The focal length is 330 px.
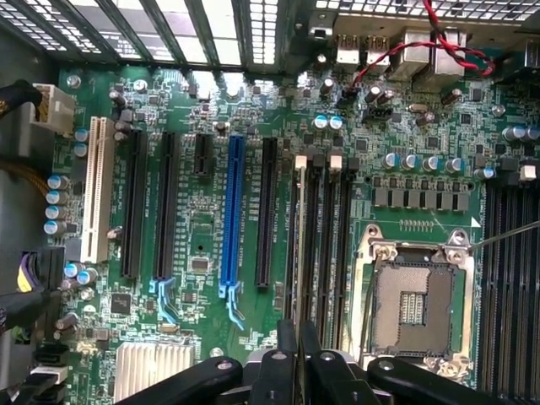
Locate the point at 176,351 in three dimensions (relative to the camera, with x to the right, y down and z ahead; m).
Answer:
(-0.057, 0.089, 0.202)

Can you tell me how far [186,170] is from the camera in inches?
8.23

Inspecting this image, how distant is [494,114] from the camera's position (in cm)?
21.2

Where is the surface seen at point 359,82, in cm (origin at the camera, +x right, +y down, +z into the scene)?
(5.8, -7.9, 21.1)

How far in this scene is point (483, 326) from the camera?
8.25 inches

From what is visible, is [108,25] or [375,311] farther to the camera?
[375,311]

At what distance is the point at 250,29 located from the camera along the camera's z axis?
16.1 cm

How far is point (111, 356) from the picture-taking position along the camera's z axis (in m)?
0.205

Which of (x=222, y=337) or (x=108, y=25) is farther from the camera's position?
(x=222, y=337)

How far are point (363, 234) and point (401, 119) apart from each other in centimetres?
7.7

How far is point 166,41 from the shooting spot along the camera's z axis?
179 mm

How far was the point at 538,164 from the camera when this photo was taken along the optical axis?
0.674 ft

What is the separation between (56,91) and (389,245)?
0.712 feet

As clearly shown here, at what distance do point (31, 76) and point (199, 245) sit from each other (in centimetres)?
14.1

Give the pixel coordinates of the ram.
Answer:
(301,245)

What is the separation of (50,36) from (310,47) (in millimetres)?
148

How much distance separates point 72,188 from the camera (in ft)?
0.673
